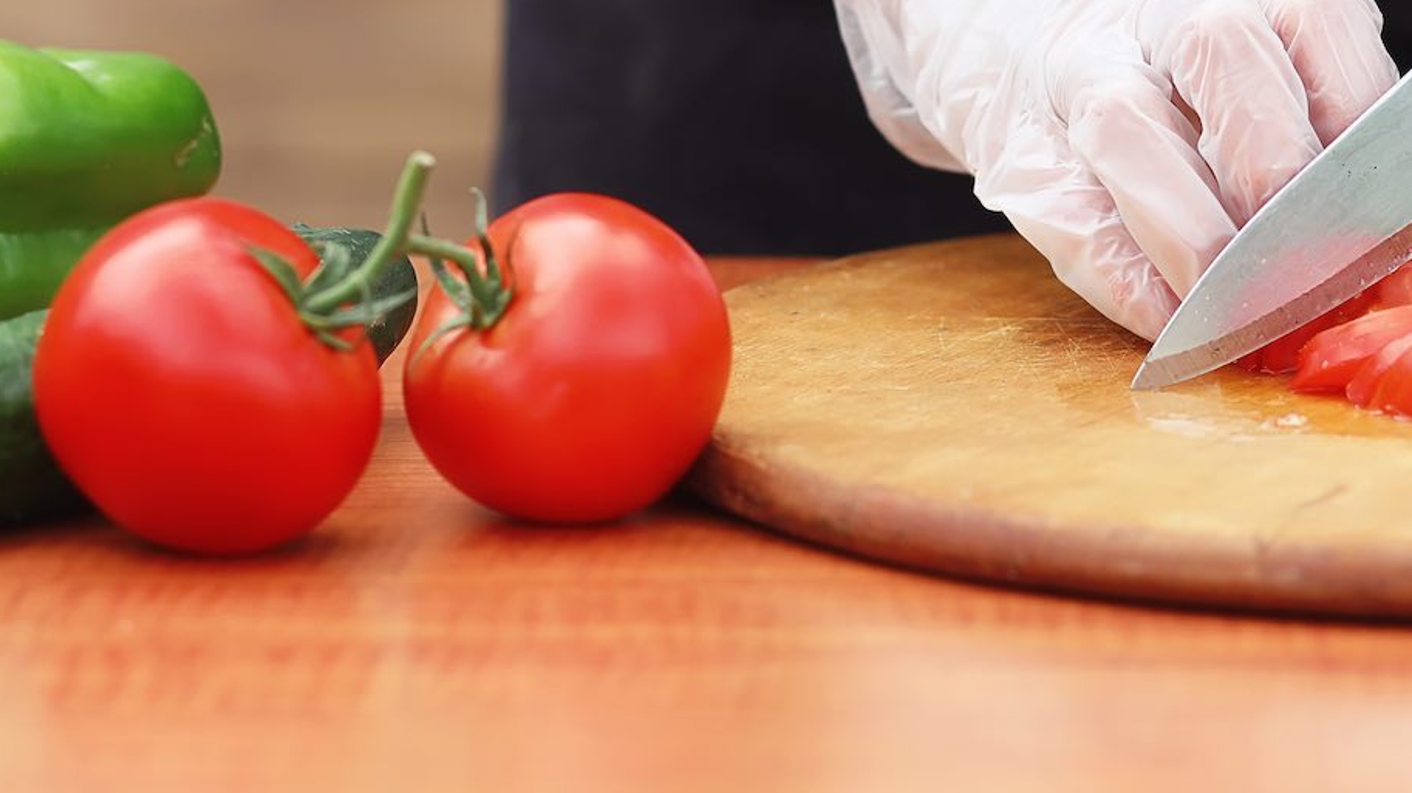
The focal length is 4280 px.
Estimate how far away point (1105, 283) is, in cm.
96.3
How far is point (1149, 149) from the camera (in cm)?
95.6
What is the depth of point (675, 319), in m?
0.854
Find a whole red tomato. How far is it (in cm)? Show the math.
Position in the image: (211, 376)
Endpoints: (116, 521), (419, 155)
Size in pixels = √((419 - 116)² + (521 - 155)²) = 475 px
True size ≈ 9.1 cm
Distance = focal length × true size / size in pixels = 4280 × 9.1 / 475 = 82.0 cm
